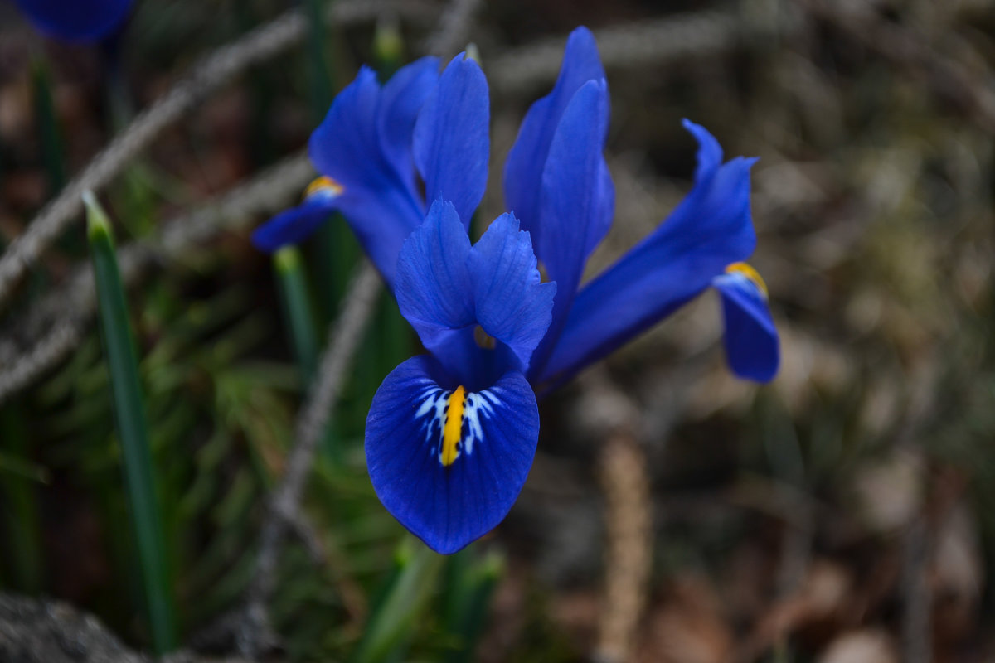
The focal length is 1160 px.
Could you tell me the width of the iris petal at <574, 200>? About 1 centimeter
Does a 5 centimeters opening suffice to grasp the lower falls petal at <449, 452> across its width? Yep
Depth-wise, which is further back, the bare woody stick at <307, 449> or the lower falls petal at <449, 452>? The bare woody stick
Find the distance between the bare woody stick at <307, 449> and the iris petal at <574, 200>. About 6 centimeters
